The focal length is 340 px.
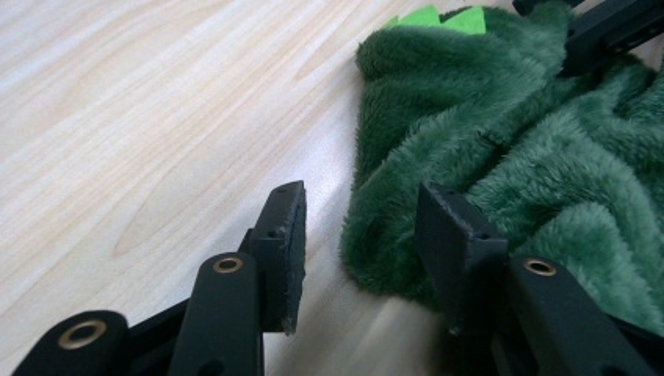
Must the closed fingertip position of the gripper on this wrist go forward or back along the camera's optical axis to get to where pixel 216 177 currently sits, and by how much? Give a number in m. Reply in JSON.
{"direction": "forward", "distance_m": 0.019}

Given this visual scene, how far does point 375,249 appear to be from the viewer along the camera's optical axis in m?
0.11

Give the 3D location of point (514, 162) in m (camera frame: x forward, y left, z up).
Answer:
(0.103, -0.055, 0.008)

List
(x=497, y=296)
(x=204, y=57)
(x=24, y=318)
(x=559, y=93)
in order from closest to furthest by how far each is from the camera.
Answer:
1. (x=497, y=296)
2. (x=24, y=318)
3. (x=559, y=93)
4. (x=204, y=57)

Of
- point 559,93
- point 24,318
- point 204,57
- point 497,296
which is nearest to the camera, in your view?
point 497,296

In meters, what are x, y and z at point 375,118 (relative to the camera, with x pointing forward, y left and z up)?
(0.127, -0.016, 0.026)

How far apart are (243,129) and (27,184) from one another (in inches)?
3.30

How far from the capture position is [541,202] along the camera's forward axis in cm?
9.6

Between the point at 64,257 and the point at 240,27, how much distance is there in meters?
0.13

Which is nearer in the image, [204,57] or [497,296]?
[497,296]

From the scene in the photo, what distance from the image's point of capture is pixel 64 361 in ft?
0.16

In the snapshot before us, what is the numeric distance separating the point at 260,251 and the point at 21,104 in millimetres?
148

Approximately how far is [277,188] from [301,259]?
2.1 cm

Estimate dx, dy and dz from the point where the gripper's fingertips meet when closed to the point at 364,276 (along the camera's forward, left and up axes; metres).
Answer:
(-0.001, -0.001, -0.022)

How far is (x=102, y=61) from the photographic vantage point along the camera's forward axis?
157 mm

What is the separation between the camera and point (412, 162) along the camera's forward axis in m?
0.11

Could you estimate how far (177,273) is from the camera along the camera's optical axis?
116 millimetres

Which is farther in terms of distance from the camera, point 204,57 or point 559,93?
point 204,57

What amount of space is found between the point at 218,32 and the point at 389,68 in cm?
9.3

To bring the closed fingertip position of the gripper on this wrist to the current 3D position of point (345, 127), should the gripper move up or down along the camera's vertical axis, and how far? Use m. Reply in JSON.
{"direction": "up", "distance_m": 0.033}

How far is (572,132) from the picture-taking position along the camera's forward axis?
10.9 centimetres

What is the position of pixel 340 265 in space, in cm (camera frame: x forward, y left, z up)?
(11.8, -0.3, -2.7)

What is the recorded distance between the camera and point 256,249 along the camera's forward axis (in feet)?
0.24

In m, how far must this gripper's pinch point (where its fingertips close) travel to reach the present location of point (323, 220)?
0.02

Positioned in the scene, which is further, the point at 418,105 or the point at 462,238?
the point at 418,105

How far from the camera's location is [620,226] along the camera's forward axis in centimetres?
8.9
